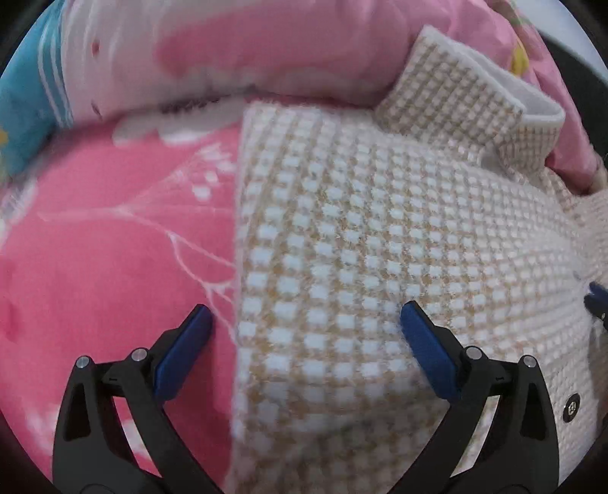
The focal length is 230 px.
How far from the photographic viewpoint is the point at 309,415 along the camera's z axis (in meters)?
0.078

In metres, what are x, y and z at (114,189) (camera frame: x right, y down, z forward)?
(-0.181, -0.050, 0.162)

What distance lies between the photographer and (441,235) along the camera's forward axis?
13.4 centimetres

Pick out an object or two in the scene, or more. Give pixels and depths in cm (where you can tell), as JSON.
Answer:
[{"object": "checked coat", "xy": [380, 247]}, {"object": "pink floral bedsheet", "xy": [95, 266]}, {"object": "dark button", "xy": [571, 407]}, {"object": "pink quilt", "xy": [266, 49], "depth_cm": 15.0}]

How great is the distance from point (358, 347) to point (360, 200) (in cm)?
8.6

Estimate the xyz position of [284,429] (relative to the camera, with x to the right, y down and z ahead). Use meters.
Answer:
(-0.009, 0.077, 0.073)

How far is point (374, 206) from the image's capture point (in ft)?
0.457

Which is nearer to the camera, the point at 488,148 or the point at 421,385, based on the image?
the point at 421,385

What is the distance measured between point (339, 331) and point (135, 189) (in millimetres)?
195

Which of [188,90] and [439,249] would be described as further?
[188,90]

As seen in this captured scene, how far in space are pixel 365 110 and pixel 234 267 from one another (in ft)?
0.660

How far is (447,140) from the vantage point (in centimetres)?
17.9

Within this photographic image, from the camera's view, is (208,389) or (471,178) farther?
(471,178)

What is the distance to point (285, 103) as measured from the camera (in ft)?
0.743

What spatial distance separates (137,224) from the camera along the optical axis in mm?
140

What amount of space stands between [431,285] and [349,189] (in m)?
0.076

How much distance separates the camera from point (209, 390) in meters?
0.091

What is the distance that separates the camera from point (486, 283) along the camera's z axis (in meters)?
0.115
